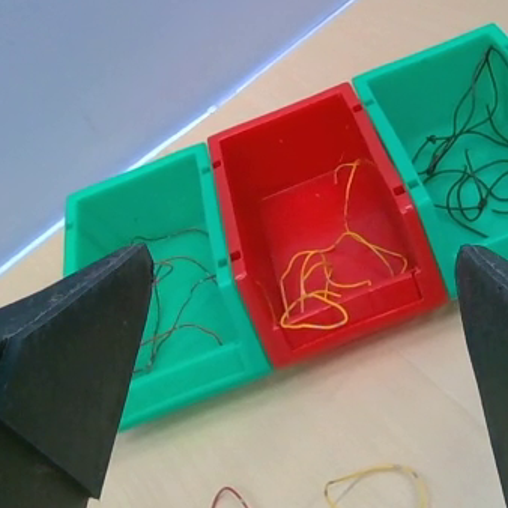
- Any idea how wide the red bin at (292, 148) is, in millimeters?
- I'd put it at 121 millimeters.
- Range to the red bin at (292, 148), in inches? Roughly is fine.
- I'd say 19 inches.
